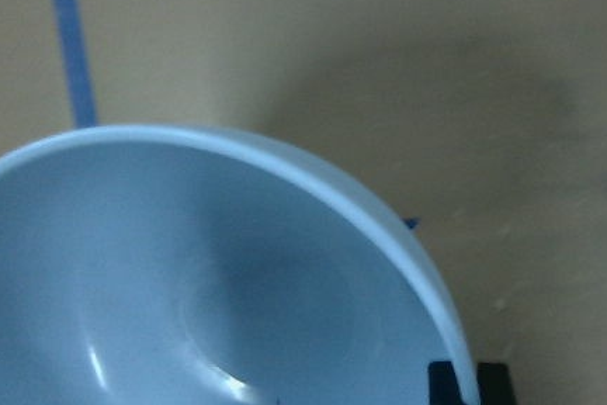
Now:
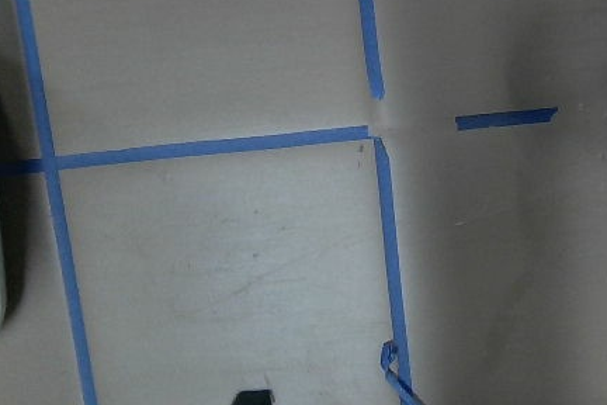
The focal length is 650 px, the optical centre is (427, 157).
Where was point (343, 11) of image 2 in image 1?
[38, 62]
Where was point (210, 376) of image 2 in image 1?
out of view
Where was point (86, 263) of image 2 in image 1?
out of view
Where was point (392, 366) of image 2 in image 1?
out of view
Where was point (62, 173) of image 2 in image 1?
out of view
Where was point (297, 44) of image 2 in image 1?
out of view
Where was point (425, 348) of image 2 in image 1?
out of view
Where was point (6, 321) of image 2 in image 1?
out of view
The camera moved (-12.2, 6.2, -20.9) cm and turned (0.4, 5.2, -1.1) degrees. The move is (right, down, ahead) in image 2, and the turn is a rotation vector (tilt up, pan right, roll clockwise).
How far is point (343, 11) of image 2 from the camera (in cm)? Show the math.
Match in image 1: (38, 62)
Lens distortion: small
With the camera's turn undone = (38, 62) rotated by (-0.4, -5.2, 1.1) degrees = (-44, 52)
Shift in x = -44 - 343 = -387 px
Pixels from centre = -44 - 427 = -471 px
Depth = (focal length × move right - pixels from centre × move ahead) / shift = (650 × (-12.2) - (-471) × (-20.9)) / (-387) = (-7930 - 9843.9) / (-387) = -17773.9 / (-387) = 45.9 cm
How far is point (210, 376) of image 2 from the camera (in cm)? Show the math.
Match in image 1: out of view, so can't triangulate
Depth by eye ≈ 49.3 cm
